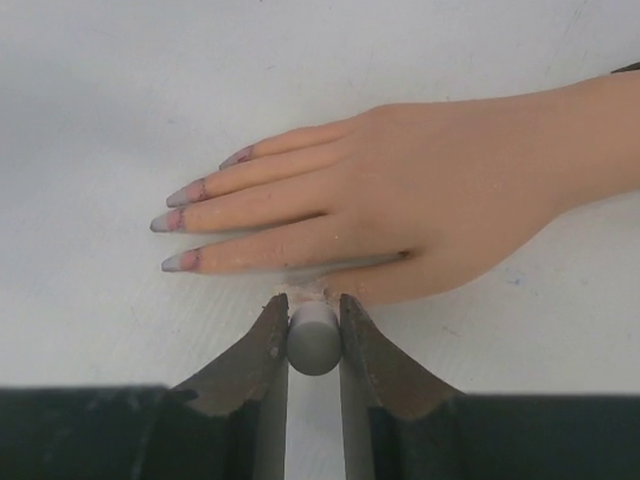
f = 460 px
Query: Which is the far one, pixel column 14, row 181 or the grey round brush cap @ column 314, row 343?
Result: pixel column 14, row 181
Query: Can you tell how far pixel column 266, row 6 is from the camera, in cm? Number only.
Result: 25.2
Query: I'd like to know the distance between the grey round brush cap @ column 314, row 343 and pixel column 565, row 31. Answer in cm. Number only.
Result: 20.5
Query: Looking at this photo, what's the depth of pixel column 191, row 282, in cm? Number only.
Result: 21.4
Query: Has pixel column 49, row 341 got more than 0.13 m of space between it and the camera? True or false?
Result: True.
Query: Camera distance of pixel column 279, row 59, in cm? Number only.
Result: 24.2
